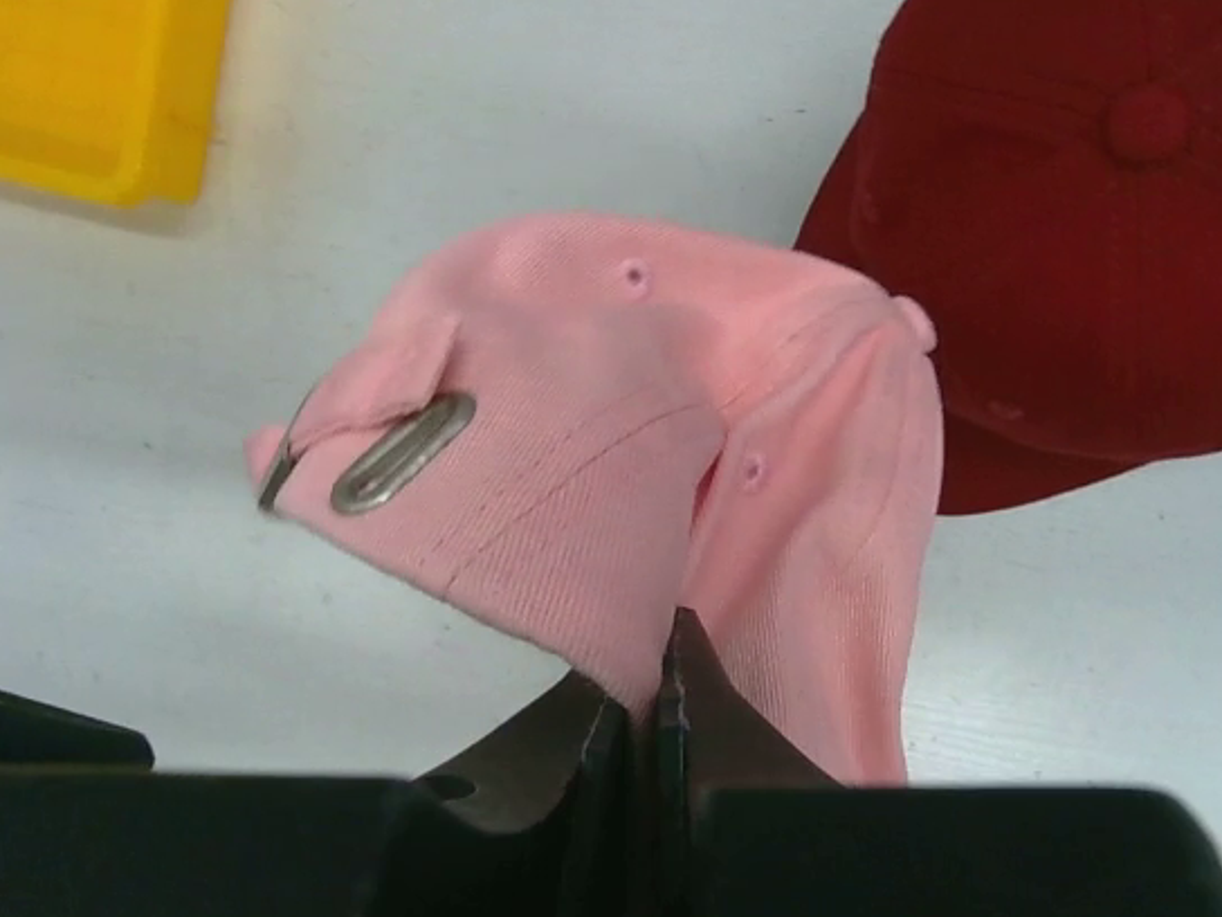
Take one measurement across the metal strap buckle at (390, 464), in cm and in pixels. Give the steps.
Actual size ≈ 2.4 cm
Endpoints: (338, 511), (469, 394)
Size in pixels = √((469 − 338)² + (511 − 394)²) = 176 px
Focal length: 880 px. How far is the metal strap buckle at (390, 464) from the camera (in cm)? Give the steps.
Distance = focal length × actual size / size in pixels = 880 × 2.4 / 176 = 12.0 cm
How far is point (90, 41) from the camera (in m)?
0.446
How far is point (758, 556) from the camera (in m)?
0.173
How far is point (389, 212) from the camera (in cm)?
44.4
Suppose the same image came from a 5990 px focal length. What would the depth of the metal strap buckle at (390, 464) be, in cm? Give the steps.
Distance = focal length × actual size / size in pixels = 5990 × 2.4 / 176 = 81.7 cm
